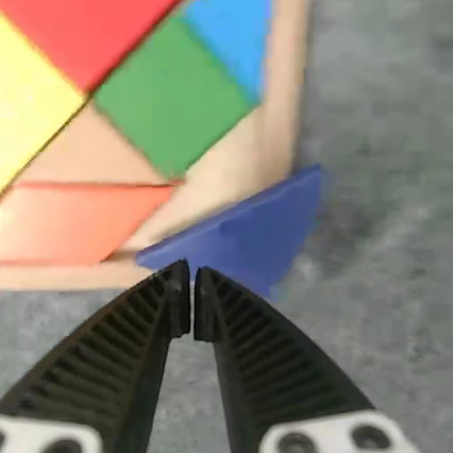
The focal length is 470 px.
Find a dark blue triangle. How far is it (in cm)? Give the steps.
Location: (245, 228)
Opposite edges: (225, 210), (269, 296)
Apparent size = sqrt((269 - 225)**2 + (296 - 210)**2) = 97 px
True size ~ 3.7 cm
Distance = focal length * true size / apparent size = 470 * 3.7 / 97 = 17.9 cm
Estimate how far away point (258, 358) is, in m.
0.095
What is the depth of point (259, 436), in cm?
7.7
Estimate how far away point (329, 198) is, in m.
0.172
